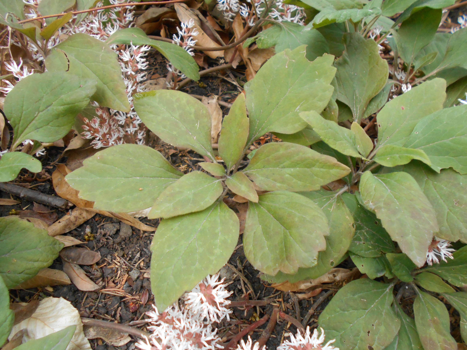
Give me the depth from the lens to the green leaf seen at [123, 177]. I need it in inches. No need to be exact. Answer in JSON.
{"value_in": 9}

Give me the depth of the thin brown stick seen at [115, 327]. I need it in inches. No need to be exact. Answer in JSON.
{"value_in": 10}

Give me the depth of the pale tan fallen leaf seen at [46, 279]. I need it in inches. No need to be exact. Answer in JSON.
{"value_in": 11}

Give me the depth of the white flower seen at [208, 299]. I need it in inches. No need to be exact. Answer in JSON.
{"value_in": 9}

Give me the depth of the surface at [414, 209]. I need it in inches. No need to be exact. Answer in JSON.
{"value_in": 9}

